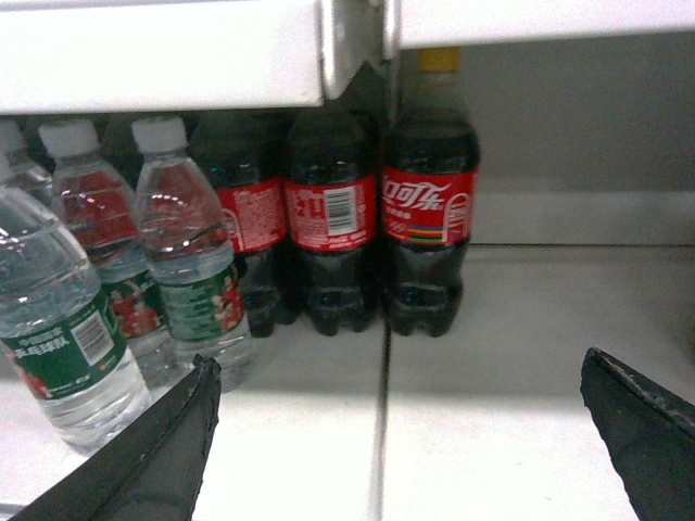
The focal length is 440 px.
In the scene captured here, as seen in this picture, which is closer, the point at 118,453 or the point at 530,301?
the point at 118,453

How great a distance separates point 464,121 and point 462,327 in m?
0.19

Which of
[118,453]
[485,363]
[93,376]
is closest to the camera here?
[118,453]

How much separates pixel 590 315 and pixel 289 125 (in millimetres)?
337

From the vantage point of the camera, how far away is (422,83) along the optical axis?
352mm

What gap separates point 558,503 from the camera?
0.27 meters

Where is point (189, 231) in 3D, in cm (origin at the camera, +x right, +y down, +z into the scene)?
(-11.4, -2.6, 29.8)

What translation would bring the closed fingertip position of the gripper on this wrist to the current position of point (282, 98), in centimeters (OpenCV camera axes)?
(-2.9, -7.0, 1.7)

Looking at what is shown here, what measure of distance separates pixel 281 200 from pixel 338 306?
10.9 centimetres

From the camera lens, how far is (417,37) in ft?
0.41

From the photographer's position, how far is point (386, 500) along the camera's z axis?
0.28 m

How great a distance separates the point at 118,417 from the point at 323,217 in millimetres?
209

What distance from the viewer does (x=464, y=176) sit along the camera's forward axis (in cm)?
32.8

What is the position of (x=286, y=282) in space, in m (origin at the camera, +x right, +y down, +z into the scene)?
(-0.066, 0.012, 0.408)

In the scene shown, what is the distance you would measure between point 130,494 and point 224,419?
296 millimetres

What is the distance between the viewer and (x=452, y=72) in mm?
348

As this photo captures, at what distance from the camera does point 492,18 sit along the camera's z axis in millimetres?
121

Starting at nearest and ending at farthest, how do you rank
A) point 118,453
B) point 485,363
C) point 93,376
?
point 118,453
point 93,376
point 485,363

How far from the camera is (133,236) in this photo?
0.31m

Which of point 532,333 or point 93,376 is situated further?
point 532,333

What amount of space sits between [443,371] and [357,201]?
0.531 ft

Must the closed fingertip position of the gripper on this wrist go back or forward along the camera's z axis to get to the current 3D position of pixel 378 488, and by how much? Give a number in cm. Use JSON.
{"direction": "forward", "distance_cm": 18.9}

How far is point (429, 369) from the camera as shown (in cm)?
37.4

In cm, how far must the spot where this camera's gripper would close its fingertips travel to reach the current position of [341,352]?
30.9

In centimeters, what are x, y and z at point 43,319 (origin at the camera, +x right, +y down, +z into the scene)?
(-18.4, 2.9, 25.4)

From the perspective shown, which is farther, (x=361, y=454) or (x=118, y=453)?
(x=361, y=454)

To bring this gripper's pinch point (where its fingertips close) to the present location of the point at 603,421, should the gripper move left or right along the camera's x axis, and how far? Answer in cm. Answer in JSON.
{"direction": "right", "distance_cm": 4.3}
